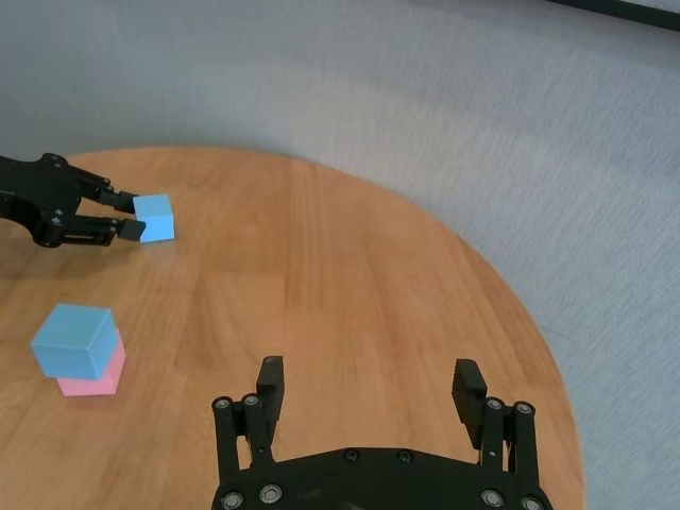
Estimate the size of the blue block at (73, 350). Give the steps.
Actual size: about 4.1 cm
Edge pixels: (72, 378), (76, 306)
Size in the image = sqrt((76 - 72)^2 + (378 - 306)^2) = 72 px
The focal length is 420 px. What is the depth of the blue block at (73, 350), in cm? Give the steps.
Depth = focal length * actual size / size in the image = 420 * 4.1 / 72 = 23.9 cm
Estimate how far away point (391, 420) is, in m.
0.287
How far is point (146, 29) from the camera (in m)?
0.574
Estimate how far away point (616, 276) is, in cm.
48.4
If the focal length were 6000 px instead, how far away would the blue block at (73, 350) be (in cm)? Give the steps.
Depth = focal length * actual size / size in the image = 6000 * 4.1 / 72 = 341.7 cm
